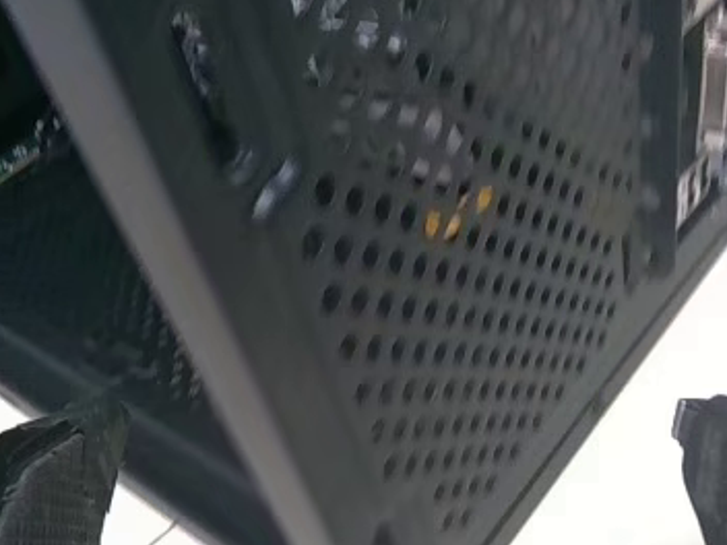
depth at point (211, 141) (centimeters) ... 9.5
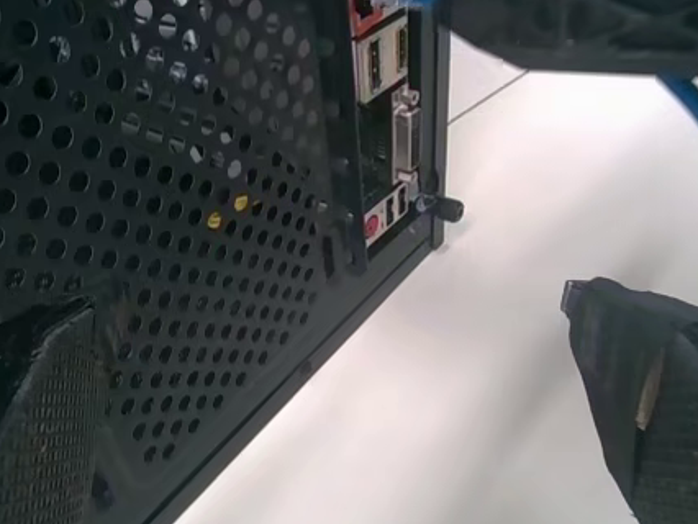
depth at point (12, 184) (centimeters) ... 11.0
